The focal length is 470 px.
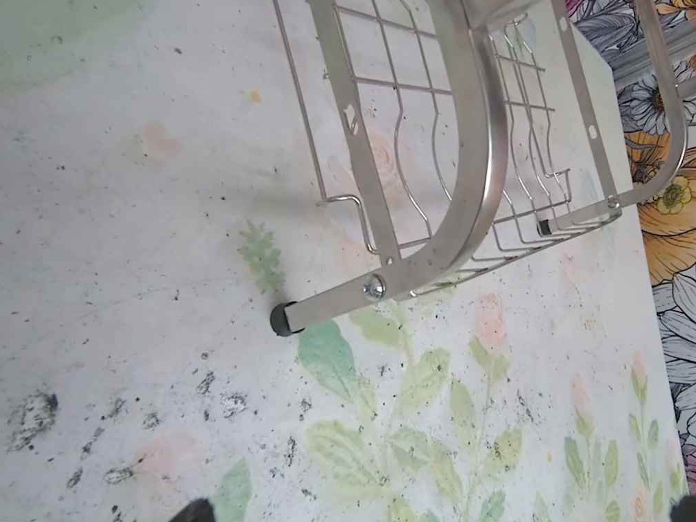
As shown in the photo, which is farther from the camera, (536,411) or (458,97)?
(536,411)

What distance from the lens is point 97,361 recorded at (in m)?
0.20

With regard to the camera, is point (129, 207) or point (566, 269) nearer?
point (129, 207)

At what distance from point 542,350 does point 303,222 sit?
26.1 cm

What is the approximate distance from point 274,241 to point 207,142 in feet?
0.18

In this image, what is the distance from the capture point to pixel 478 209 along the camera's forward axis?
5.62 inches

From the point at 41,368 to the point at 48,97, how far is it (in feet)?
0.32

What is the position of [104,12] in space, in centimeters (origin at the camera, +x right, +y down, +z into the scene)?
(-10.2, -10.2, 23.4)

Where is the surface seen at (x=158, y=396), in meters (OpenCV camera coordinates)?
(-0.073, 0.052, 0.212)

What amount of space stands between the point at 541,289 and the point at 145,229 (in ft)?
1.11

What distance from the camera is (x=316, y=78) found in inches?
11.88

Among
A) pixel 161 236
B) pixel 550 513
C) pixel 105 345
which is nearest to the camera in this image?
pixel 105 345

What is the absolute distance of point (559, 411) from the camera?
1.323 ft

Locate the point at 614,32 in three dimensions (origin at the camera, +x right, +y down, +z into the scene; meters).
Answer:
(0.456, -0.369, 0.721)

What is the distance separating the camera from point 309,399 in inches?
9.94

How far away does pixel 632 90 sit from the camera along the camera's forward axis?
0.78 metres

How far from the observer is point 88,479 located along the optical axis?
0.635 ft

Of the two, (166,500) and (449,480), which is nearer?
(166,500)

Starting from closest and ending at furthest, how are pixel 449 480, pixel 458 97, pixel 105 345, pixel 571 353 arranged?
pixel 458 97 < pixel 105 345 < pixel 449 480 < pixel 571 353

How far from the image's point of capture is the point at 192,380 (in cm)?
22.1

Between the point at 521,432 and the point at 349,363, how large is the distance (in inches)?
7.09

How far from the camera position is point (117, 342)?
208 mm

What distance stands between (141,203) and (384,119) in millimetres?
174
